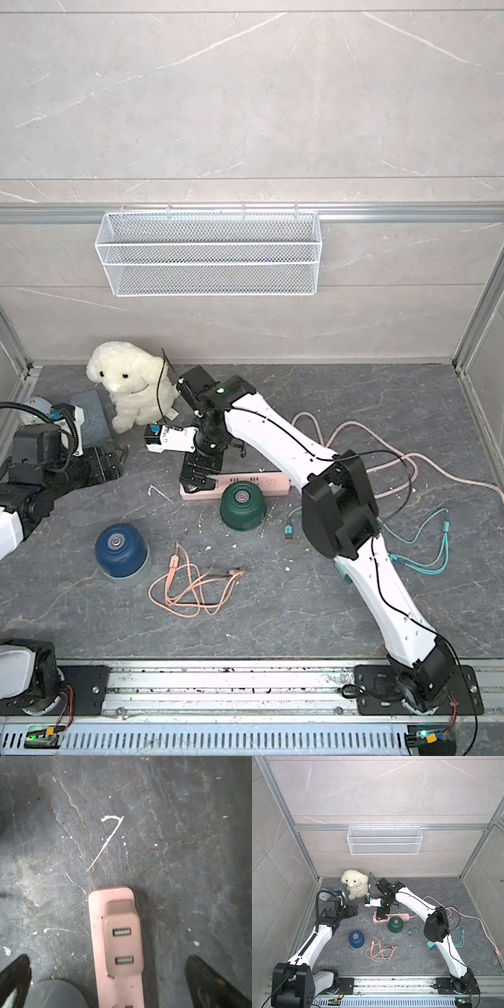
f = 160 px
The lateral and vertical move bringing the gripper in line with the pink power strip at pixel [118, 994] is 0 inches to the right and 3 inches down.
